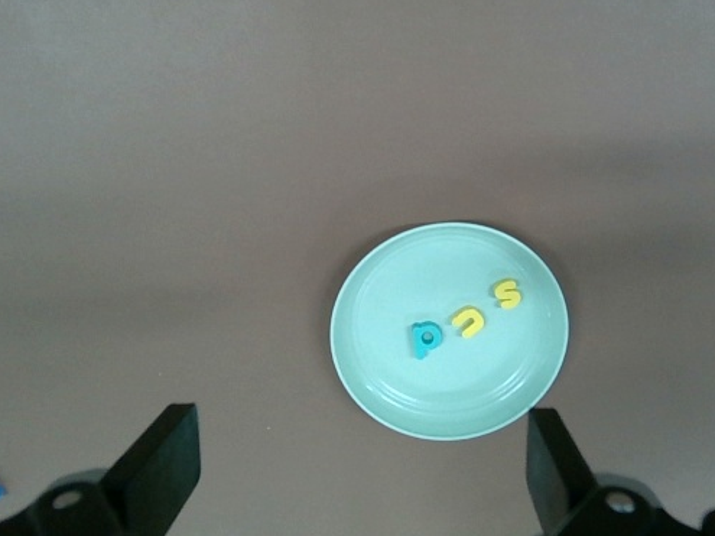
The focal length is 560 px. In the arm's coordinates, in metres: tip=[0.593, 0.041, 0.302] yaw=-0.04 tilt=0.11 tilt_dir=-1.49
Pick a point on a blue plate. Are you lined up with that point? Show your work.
Blue plate: at (441, 282)
Spot straight below the gripper: (383, 206)
Gap right in the image ~ 0.049 m
Gap up in the image ~ -0.065 m
Image right, in the arm's axes = (cos(yaw), sin(yaw)) = (cos(-0.04), sin(-0.04)) = (0.999, -0.040)
Image up, in the arm's axes = (-sin(yaw), cos(yaw)) = (0.040, 0.999)
Move = gap right * image right + gap up * image up = 0.049 * (0.999, -0.040) + (-0.065) * (0.040, 0.999) = (0.046, -0.067) m
New position = tip + move = (0.593, 0.041) + (0.046, -0.067) = (0.639, -0.026) m
Length of the move = sqrt(0.046**2 + (-0.067)**2) = 0.081 m
Lined up (within 0.02 m)? 0.081 >= 0.02, so no
